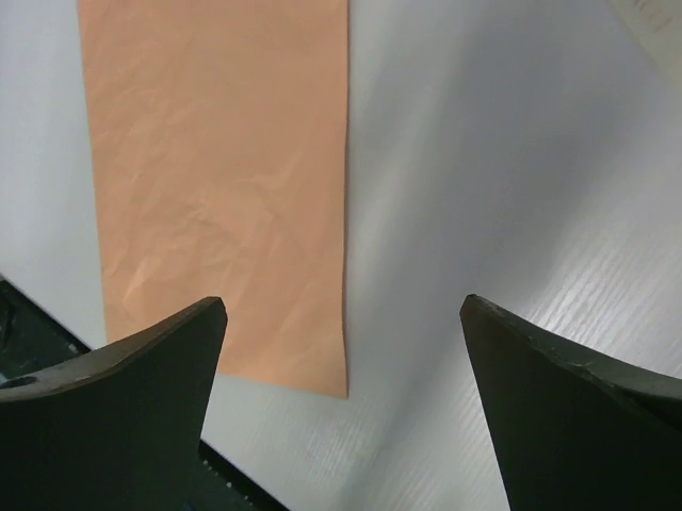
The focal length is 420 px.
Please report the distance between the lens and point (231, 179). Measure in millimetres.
I'd say 340 mm.
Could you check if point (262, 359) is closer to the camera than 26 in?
yep
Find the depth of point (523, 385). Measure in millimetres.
It's 99 mm away.
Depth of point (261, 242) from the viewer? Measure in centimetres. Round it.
Estimated at 34 cm.
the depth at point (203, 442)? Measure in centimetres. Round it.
About 40 cm from the camera.
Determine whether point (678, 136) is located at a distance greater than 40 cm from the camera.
nope
